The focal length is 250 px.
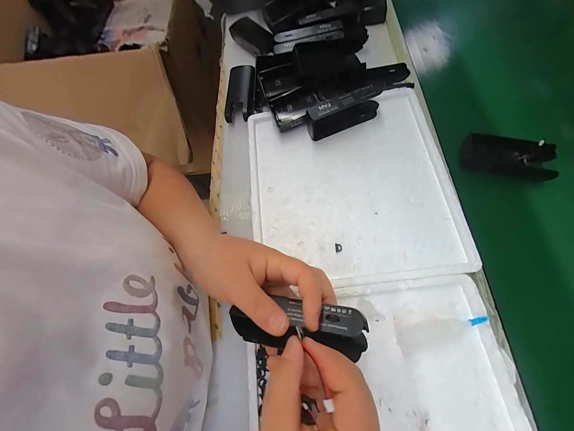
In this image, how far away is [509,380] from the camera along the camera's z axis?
238 mm

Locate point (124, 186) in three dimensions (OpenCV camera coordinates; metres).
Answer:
(-0.170, -0.030, 0.265)

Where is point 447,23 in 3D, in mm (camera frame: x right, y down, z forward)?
(706, -841, 1112)

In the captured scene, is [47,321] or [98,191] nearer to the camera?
[47,321]

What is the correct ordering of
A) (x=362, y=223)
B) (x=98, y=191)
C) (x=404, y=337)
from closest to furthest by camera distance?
1. (x=98, y=191)
2. (x=404, y=337)
3. (x=362, y=223)

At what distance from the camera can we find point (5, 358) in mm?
151

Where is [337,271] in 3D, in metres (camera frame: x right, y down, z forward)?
(0.060, 0.066, 0.300)

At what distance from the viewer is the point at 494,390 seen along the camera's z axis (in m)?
0.238

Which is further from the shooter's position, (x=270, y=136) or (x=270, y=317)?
(x=270, y=136)

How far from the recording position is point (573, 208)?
33.1 cm

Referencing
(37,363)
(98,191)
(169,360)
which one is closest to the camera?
(37,363)

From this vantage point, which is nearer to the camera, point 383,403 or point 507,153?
point 383,403

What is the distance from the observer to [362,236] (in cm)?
31.3

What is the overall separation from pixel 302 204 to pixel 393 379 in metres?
0.218

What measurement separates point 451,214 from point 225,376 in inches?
12.77

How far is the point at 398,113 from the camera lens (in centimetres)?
36.2

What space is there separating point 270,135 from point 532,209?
15.41 inches

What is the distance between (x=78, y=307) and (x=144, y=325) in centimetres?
4.7

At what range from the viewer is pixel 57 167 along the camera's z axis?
209mm

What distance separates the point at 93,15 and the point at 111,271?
0.931m

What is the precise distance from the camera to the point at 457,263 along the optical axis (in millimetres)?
281

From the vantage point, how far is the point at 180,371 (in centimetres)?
21.5

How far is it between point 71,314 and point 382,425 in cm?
28.5
